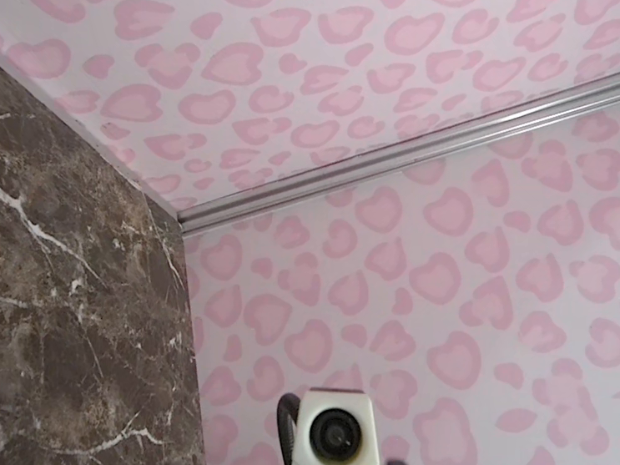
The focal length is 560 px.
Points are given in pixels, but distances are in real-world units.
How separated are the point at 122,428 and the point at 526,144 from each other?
67.3cm

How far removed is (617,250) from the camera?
2.652ft

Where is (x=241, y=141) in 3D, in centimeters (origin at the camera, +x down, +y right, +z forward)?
(-12.3, -10.0, 77.9)

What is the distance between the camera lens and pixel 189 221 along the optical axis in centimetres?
90.8

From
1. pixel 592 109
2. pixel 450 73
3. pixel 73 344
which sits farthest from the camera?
pixel 592 109

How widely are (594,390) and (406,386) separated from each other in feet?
0.78

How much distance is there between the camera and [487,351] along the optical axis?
2.647 feet

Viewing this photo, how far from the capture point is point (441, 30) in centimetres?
66.6

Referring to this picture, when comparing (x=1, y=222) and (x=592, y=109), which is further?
(x=592, y=109)

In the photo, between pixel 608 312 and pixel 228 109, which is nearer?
pixel 228 109

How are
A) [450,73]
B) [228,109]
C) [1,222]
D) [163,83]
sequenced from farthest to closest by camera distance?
[450,73]
[228,109]
[163,83]
[1,222]

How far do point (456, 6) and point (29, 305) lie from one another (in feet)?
1.74

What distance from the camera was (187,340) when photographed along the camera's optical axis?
788 millimetres

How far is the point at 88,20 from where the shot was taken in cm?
52.0

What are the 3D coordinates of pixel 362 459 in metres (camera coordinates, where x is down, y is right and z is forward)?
(0.087, 0.021, 0.247)

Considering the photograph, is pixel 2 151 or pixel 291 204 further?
pixel 291 204

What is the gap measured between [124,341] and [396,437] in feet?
1.31

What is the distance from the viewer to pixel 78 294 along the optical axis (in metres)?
0.54

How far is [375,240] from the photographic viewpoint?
0.88 metres

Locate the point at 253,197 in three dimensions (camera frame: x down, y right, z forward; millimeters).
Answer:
(-56, -96, 901)

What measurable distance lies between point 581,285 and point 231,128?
1.711ft

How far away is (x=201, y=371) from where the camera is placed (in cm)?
87.3

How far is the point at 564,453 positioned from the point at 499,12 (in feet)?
1.71
